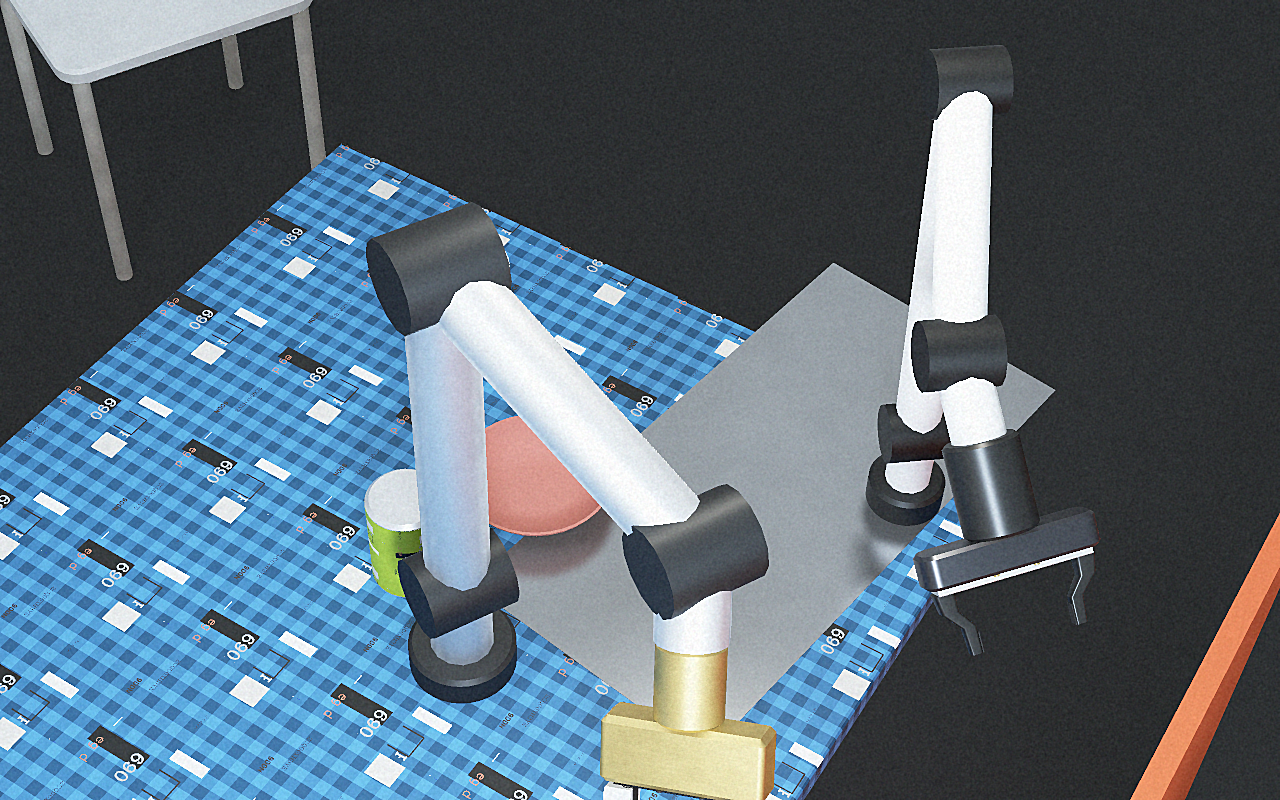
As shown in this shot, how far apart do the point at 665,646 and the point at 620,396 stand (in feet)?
2.055

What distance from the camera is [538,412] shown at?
144.6cm

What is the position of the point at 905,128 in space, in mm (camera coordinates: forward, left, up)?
(3781, -504, 516)

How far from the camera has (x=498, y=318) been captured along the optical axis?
4.724 feet

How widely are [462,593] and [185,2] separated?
1818 millimetres

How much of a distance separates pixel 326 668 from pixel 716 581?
0.529m

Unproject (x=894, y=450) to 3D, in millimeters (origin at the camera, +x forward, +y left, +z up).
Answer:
(1884, -241, -48)

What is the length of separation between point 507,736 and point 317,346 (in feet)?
1.727

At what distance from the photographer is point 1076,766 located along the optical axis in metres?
2.850

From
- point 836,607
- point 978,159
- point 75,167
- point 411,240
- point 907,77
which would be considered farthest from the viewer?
point 907,77

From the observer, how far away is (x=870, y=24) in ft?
13.102

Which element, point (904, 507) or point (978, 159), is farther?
point (904, 507)

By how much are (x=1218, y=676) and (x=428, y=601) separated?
65.5cm

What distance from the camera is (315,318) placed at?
213.1 centimetres

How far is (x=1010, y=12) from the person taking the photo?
403.3 cm

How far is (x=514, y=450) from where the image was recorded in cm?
200.0

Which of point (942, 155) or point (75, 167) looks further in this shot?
point (75, 167)

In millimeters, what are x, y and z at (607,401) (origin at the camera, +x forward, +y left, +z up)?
(1460, 24, -1)

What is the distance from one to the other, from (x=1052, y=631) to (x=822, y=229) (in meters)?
0.924

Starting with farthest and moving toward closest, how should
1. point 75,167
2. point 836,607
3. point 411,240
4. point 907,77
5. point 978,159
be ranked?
point 907,77
point 75,167
point 836,607
point 978,159
point 411,240

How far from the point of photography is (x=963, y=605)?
3035mm

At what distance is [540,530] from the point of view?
193.2cm

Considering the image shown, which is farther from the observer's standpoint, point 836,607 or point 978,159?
point 836,607
